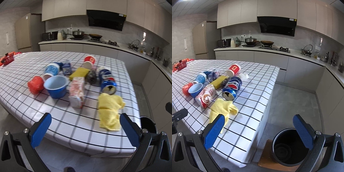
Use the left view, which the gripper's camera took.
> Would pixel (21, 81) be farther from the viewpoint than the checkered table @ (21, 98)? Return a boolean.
true
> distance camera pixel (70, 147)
0.181 m
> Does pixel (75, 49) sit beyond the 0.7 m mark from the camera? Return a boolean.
true
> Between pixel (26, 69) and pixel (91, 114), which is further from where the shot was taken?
pixel (26, 69)
